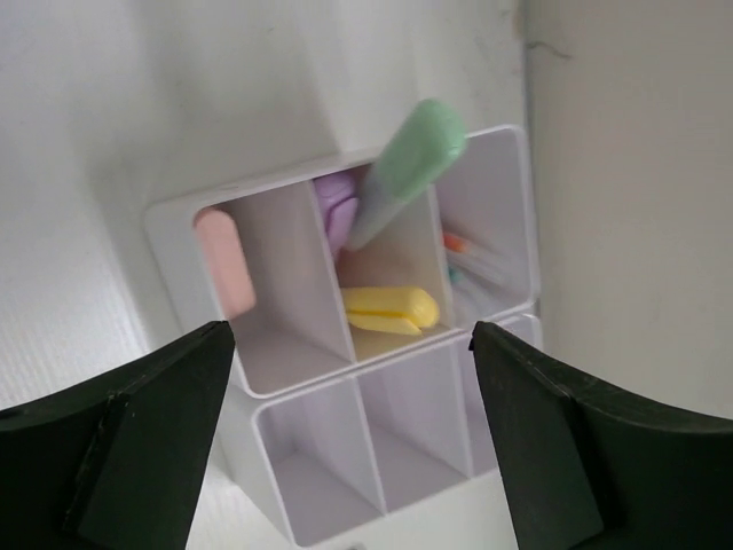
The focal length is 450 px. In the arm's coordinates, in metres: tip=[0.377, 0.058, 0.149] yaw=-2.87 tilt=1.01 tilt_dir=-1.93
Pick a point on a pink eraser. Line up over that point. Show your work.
Pink eraser: pixel (218, 234)
Spot straight below the gripper: (221, 295)
Offset right in the image ≈ -0.002 m
Offset up in the image ≈ 0.031 m
Image right, in the arm's axes = (cos(yaw), sin(yaw)) = (cos(-2.87), sin(-2.87)) = (-0.963, -0.268)
Image up, in the arm's axes = (-sin(yaw), cos(yaw)) = (0.268, -0.963)
Move = offset right × image right + offset up × image up = -0.002 × (-0.963, -0.268) + 0.031 × (0.268, -0.963) = (0.010, -0.029) m
New position = tip + move = (0.377, 0.058) + (0.010, -0.029) = (0.387, 0.029) m
Length of the move = √(0.010² + (-0.029)²) = 0.031 m
Lined up before moving (within 0.02 m)? 0.031 ≥ 0.02, so no
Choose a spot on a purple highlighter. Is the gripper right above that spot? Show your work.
Purple highlighter: pixel (335, 188)
Spot straight below the gripper: (221, 295)
Offset right in the image ≈ 0.031 m
Offset up in the image ≈ 0.051 m
Image right, in the arm's axes = (cos(yaw), sin(yaw)) = (cos(-2.87), sin(-2.87)) = (-0.963, -0.268)
Image up, in the arm's axes = (-sin(yaw), cos(yaw)) = (0.268, -0.963)
Move = offset right × image right + offset up × image up = 0.031 × (-0.963, -0.268) + 0.051 × (0.268, -0.963) = (-0.016, -0.057) m
New position = tip + move = (0.377, 0.058) + (-0.016, -0.057) = (0.361, 0.001) m
Length of the move = √((-0.016)² + (-0.057)²) = 0.059 m
Lined up (within 0.02 m)? 0.059 ≥ 0.02, so no
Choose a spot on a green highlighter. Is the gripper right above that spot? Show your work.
Green highlighter: pixel (428, 142)
Spot straight below the gripper: (221, 295)
Offset right in the image ≈ 0.029 m
Offset up in the image ≈ 0.063 m
Image right, in the arm's axes = (cos(yaw), sin(yaw)) = (cos(-2.87), sin(-2.87)) = (-0.963, -0.268)
Image up, in the arm's axes = (-sin(yaw), cos(yaw)) = (0.268, -0.963)
Move = offset right × image right + offset up × image up = 0.029 × (-0.963, -0.268) + 0.063 × (0.268, -0.963) = (-0.011, -0.068) m
New position = tip + move = (0.377, 0.058) + (-0.011, -0.068) = (0.366, -0.010) m
Length of the move = √((-0.011)² + (-0.068)²) = 0.069 m
Lined up (within 0.02 m)? 0.069 ≥ 0.02, so no
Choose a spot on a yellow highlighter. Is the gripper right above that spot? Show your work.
Yellow highlighter: pixel (401, 309)
Spot straight below the gripper: (221, 295)
Offset right in the image ≈ 0.050 m
Offset up in the image ≈ -0.004 m
Image right, in the arm's axes = (cos(yaw), sin(yaw)) = (cos(-2.87), sin(-2.87)) = (-0.963, -0.268)
Image up, in the arm's axes = (-sin(yaw), cos(yaw)) = (0.268, -0.963)
Move = offset right × image right + offset up × image up = 0.050 × (-0.963, -0.268) + (-0.004) × (0.268, -0.963) = (-0.049, -0.010) m
New position = tip + move = (0.377, 0.058) + (-0.049, -0.010) = (0.328, 0.048) m
Length of the move = √((-0.049)² + (-0.010)²) = 0.050 m
Lined up (within 0.02 m)? 0.050 ≥ 0.02, so no
